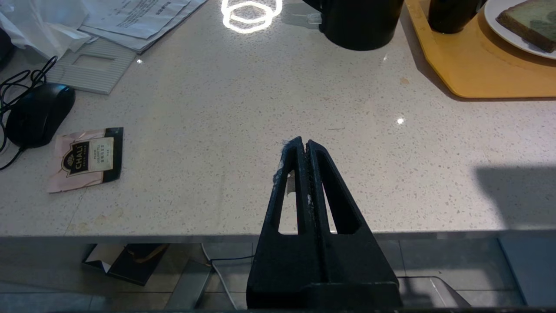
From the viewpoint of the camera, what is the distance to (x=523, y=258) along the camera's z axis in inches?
41.03

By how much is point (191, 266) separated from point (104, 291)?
34.5 cm

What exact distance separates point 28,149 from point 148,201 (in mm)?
212

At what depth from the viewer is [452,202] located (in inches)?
13.79

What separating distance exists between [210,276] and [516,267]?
1138 mm

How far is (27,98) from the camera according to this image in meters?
0.42

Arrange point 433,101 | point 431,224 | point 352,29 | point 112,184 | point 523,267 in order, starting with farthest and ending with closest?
point 523,267, point 352,29, point 433,101, point 112,184, point 431,224

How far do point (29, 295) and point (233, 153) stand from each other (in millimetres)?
1211

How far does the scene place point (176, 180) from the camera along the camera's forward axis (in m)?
0.37

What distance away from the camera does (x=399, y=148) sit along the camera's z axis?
393mm

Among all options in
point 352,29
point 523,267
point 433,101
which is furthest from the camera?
point 523,267

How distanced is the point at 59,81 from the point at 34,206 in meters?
0.22

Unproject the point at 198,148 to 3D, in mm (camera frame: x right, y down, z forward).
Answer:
(-112, -14, 397)

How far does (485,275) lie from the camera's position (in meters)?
1.07

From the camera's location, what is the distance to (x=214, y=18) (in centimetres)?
55.4

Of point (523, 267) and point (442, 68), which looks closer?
point (442, 68)

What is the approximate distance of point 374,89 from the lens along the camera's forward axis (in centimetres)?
45.3

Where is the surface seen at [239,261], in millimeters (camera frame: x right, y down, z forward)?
(-151, 405, 1108)

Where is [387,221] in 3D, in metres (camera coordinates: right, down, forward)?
(0.131, 0.076, 0.339)

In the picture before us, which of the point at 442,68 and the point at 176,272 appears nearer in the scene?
the point at 442,68

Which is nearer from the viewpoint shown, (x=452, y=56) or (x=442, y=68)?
(x=442, y=68)

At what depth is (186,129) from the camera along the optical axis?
0.41m

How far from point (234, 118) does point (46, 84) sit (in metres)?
0.30
